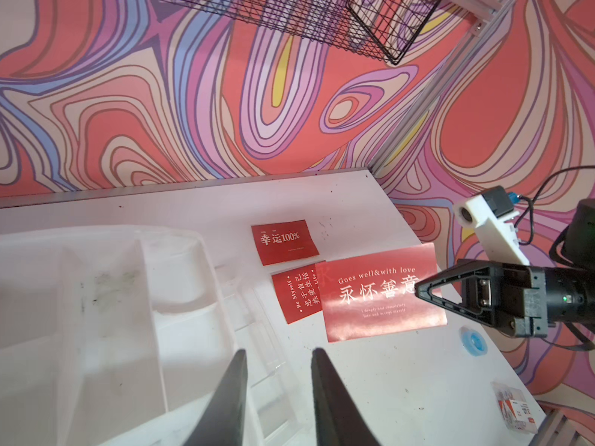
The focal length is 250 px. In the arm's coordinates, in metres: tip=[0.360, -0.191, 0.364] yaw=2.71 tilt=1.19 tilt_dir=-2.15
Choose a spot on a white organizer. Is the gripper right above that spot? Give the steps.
White organizer: at (79, 343)
Where the gripper would land: (193, 422)
Offset right in the image ≈ -0.107 m
Offset up in the image ≈ 0.032 m
Image right, in the arm's axes = (cos(yaw), sin(yaw)) = (cos(2.71), sin(2.71)) = (-0.908, 0.418)
Image up, in the arm's axes = (-sin(yaw), cos(yaw)) = (-0.418, -0.908)
Move = offset right × image right + offset up × image up = -0.107 × (-0.908, 0.418) + 0.032 × (-0.418, -0.908) = (0.084, -0.074) m
Target = tip + move = (0.360, -0.191) + (0.084, -0.074) = (0.444, -0.265) m
Length of the move = √(0.084² + (-0.074)²) = 0.112 m
Lined up (within 0.02 m)? 0.112 ≥ 0.02, so no
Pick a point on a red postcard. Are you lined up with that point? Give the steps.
Red postcard: at (372, 305)
Where the gripper would land: (193, 422)
Offset right in the image ≈ 0.181 m
Offset up in the image ≈ 0.105 m
Image right, in the arm's axes = (cos(yaw), sin(yaw)) = (cos(2.71), sin(2.71)) = (-0.908, 0.418)
Image up, in the arm's axes = (-sin(yaw), cos(yaw)) = (-0.418, -0.908)
Move = offset right × image right + offset up × image up = 0.181 × (-0.908, 0.418) + 0.105 × (-0.418, -0.908) = (-0.208, -0.020) m
Target = tip + move = (0.360, -0.191) + (-0.208, -0.020) = (0.152, -0.211) m
Length of the move = √((-0.208)² + (-0.020)²) = 0.209 m
Lined up (within 0.02 m)? 0.209 ≥ 0.02, so no
